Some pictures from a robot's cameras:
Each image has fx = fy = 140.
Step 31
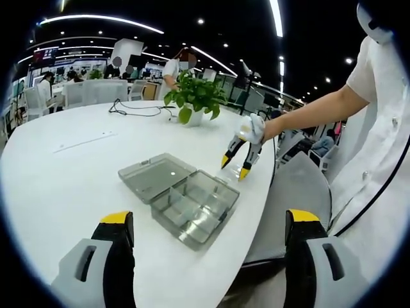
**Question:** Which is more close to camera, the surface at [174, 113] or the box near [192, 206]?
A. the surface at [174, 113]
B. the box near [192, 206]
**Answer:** B

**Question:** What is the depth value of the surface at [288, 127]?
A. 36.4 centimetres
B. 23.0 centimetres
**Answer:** A

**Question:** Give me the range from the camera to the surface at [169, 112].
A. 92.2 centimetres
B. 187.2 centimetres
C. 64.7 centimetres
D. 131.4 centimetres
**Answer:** A

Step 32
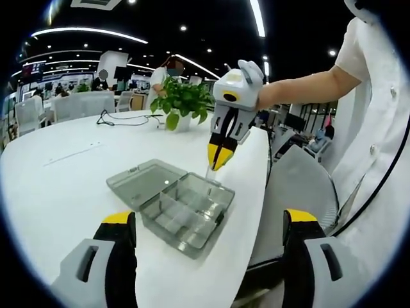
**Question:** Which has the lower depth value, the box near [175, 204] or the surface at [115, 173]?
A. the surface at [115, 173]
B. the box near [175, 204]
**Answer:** B

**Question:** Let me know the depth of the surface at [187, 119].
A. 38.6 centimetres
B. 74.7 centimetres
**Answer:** B

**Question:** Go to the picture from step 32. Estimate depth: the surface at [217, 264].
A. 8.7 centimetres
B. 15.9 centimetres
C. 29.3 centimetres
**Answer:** B

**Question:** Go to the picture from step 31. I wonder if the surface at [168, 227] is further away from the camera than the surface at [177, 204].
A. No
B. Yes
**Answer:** A

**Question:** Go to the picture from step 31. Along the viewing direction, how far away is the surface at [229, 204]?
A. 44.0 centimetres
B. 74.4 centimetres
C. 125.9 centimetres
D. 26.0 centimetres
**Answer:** D

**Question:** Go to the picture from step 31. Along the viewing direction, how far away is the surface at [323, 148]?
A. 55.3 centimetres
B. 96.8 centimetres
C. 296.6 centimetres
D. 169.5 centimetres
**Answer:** D

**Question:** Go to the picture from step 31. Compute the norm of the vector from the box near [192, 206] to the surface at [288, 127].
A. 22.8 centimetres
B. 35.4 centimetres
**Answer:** B

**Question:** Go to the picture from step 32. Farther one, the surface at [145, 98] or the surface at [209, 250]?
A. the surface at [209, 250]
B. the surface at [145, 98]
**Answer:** B

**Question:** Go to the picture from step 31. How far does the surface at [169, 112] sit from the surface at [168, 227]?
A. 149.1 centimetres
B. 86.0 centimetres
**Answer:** B

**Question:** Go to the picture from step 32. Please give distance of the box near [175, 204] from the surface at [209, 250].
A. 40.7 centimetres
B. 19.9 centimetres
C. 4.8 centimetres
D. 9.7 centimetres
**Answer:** D

